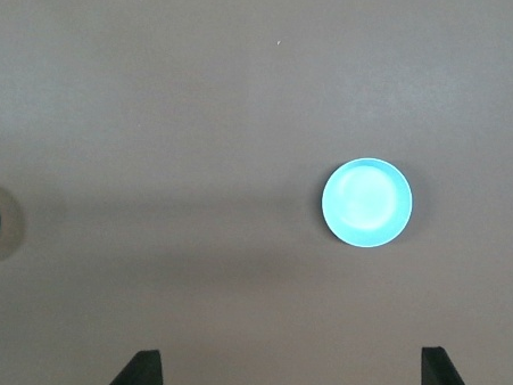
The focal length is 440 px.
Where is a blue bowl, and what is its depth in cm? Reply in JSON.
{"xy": [367, 194], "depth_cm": 62.2}
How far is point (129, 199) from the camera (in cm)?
64.0
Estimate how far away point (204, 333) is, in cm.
66.3
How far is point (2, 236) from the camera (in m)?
0.653
